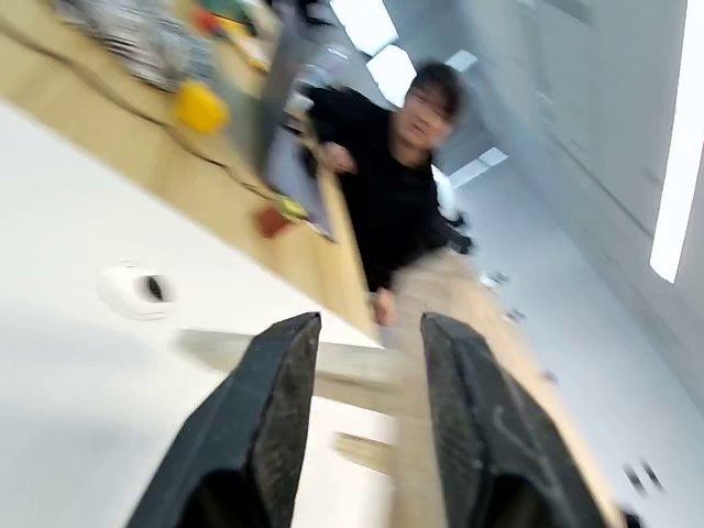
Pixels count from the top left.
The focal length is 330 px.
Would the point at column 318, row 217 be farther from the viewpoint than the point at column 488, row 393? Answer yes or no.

Yes.

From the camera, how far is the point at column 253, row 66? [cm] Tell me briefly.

Around 77.0 cm.

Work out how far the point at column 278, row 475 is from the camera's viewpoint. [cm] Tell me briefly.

Roughly 6.3 cm from the viewpoint.

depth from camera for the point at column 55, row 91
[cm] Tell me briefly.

Its depth is about 30.1 cm.

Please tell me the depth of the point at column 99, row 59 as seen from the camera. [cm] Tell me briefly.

It's roughly 36.3 cm from the lens.

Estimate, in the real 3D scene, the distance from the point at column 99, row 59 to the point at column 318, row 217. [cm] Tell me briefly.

Best guess: 40.7 cm.

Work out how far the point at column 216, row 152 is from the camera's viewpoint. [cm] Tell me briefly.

Its depth is about 47.8 cm.

